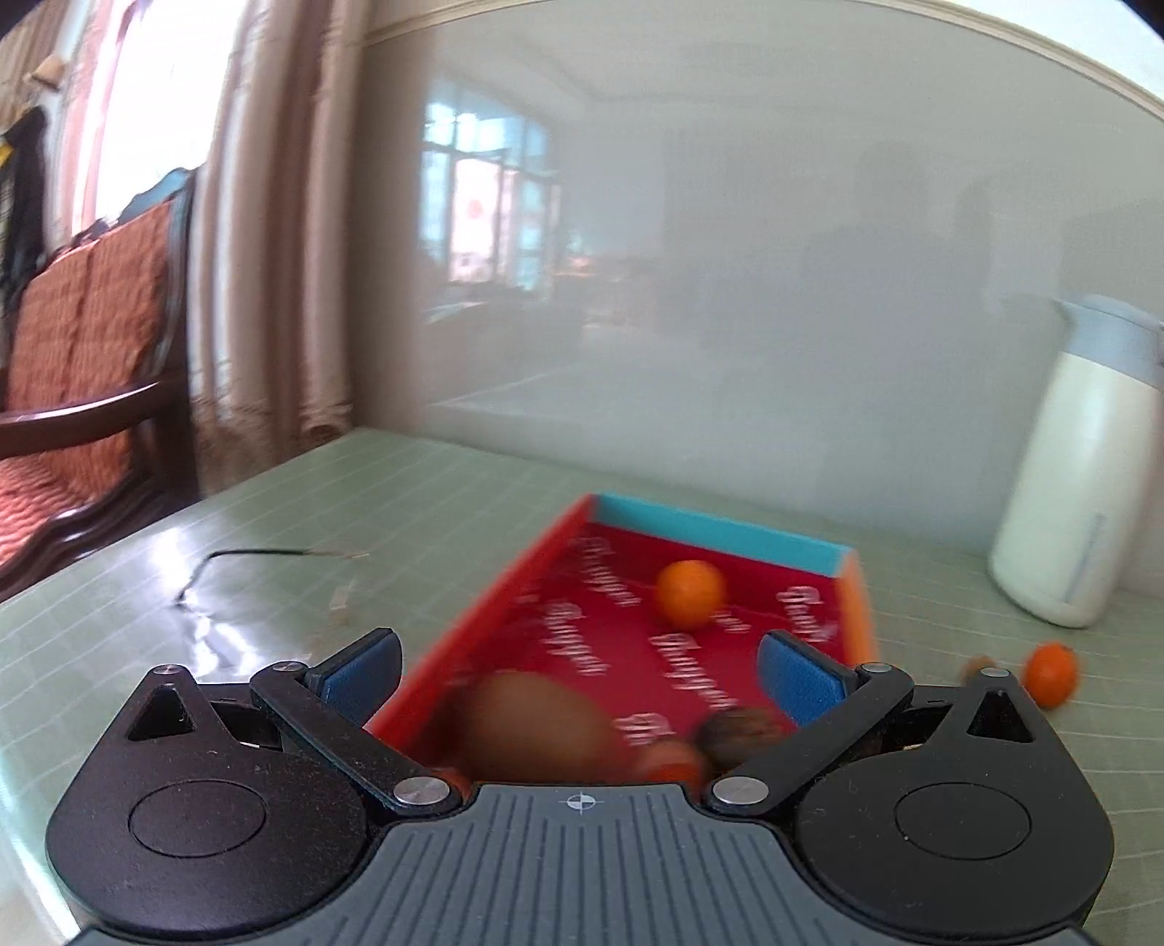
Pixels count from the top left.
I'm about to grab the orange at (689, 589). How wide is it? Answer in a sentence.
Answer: The real width of the orange at (689, 589) is roughly 41 mm.
